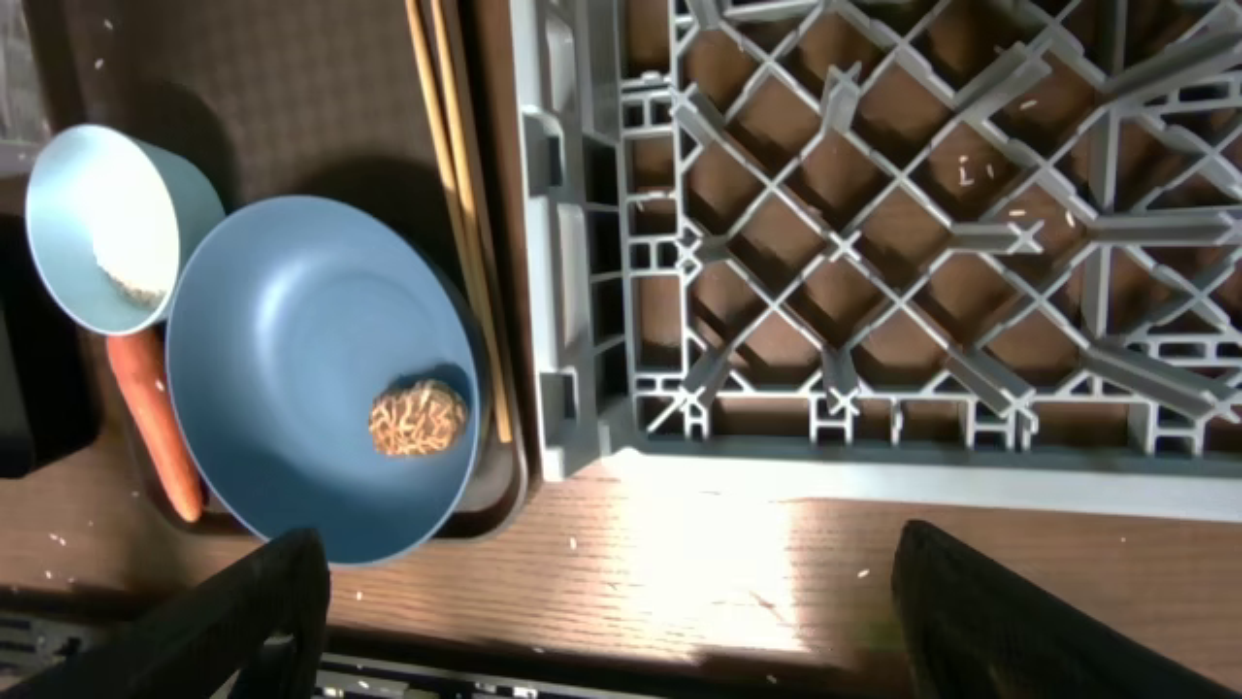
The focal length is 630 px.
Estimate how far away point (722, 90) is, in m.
0.294
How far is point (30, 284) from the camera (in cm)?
42.0
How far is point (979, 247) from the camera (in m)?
0.254
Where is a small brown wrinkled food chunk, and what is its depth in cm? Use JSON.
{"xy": [420, 414], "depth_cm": 34.4}
